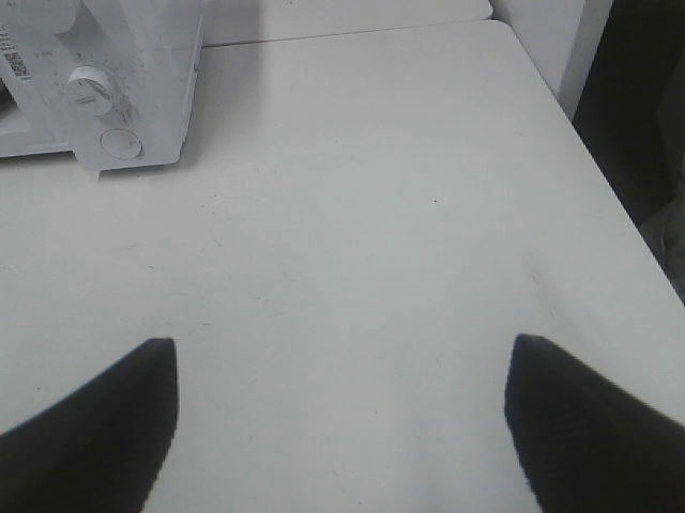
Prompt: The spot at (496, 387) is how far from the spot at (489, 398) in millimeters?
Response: 9 millimeters

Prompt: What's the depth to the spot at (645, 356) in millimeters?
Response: 373 millimeters

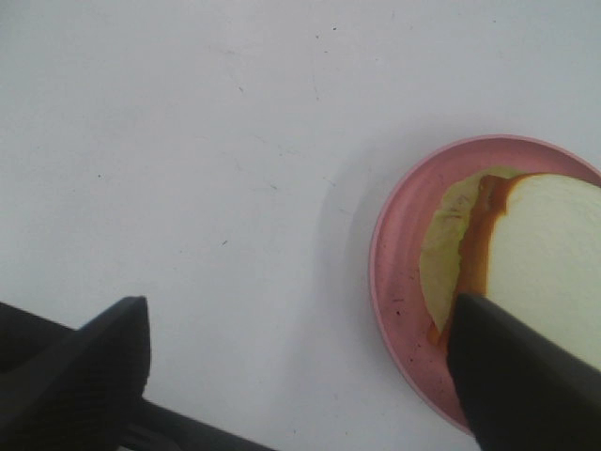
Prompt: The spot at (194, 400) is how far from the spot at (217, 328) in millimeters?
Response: 46 millimeters

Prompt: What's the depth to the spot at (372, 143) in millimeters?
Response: 362 millimeters

